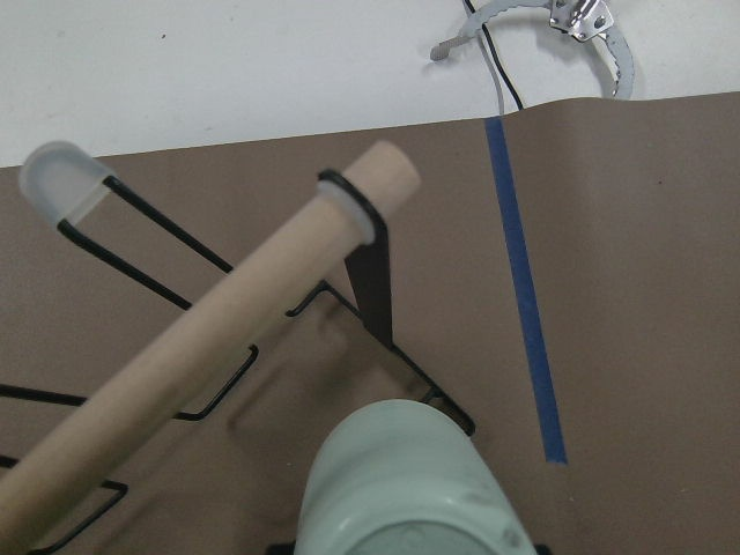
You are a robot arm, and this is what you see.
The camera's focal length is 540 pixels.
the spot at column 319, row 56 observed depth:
46.3 centimeters
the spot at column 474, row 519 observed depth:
11.9 centimeters
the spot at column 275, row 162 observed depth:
31.4 centimeters
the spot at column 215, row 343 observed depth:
10.5 centimeters
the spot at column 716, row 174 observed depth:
30.6 centimeters
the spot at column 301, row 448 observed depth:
26.7 centimeters
